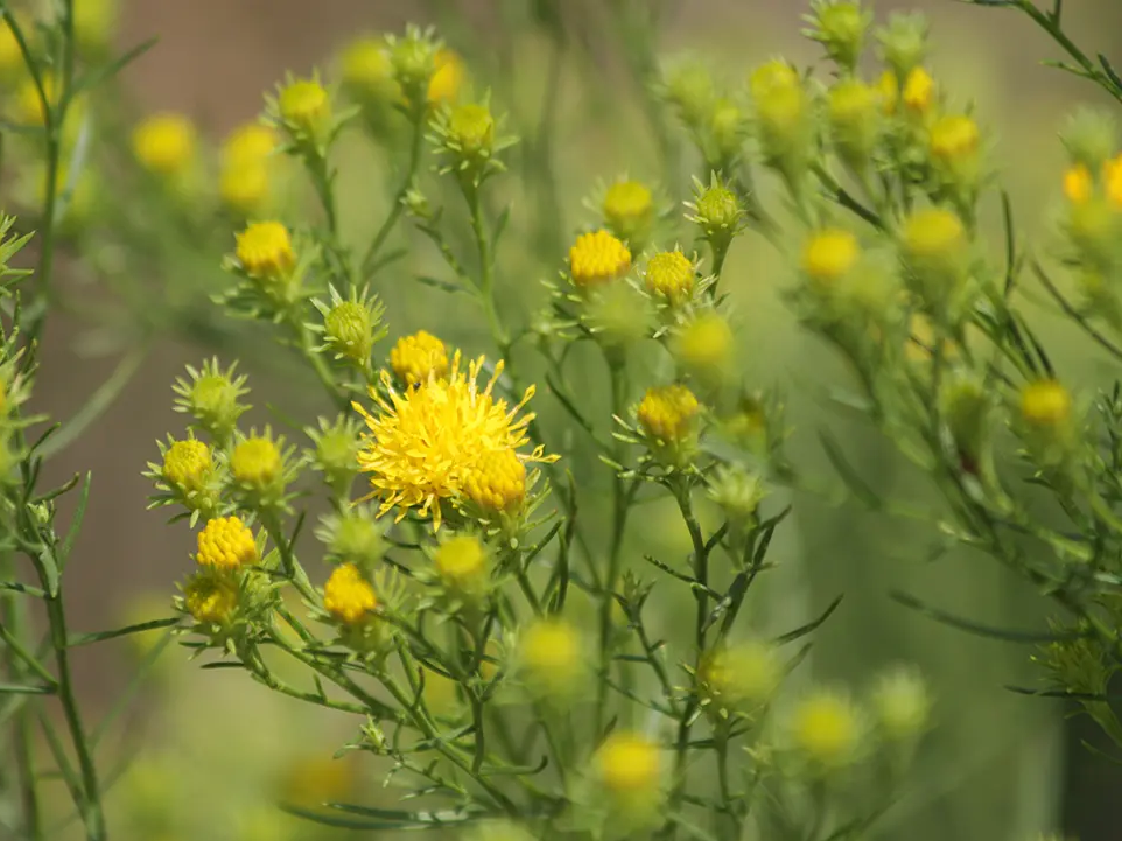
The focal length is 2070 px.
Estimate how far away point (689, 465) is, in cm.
16.2
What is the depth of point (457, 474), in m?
0.166
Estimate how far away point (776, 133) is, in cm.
16.5
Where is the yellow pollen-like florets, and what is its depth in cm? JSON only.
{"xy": [439, 439], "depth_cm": 16.6}
